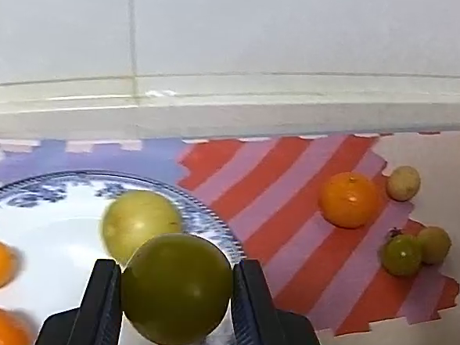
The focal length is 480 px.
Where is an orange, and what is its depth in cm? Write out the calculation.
Pixel: (348, 197)
Edge pixels: (349, 172), (349, 228)
Size in pixels = 228 - 172 = 56 px
Real size ≈ 3.9 cm
Depth = focal length * real size / size in pixels = 480 * 3.9 / 56 = 33.4 cm
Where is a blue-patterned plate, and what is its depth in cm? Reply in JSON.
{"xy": [48, 218], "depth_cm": 33.3}
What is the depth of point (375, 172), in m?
0.385
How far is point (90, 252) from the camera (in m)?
0.310
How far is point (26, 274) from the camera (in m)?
0.293
